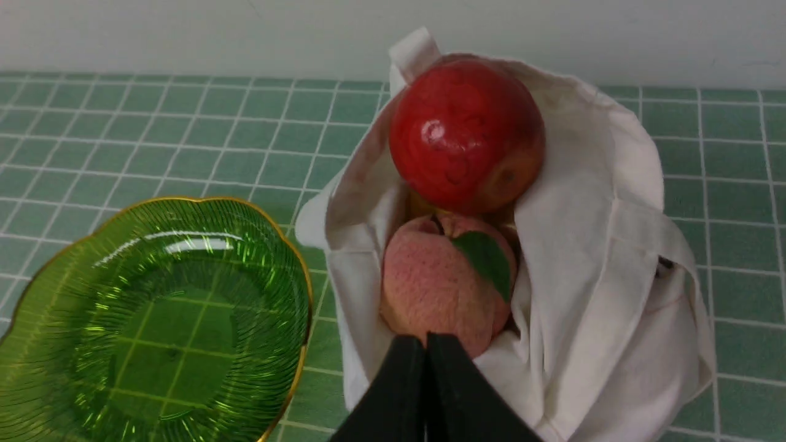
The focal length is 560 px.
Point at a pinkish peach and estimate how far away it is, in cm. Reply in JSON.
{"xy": [430, 282], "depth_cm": 28.1}
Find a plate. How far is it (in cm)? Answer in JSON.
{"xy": [166, 307], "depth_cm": 46.7}
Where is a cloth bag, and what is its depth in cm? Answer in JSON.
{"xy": [589, 258], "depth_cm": 29.4}
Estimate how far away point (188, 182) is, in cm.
54.5
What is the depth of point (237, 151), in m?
0.561
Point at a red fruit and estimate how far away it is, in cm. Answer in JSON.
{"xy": [466, 132], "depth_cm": 27.0}
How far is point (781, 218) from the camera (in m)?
0.452
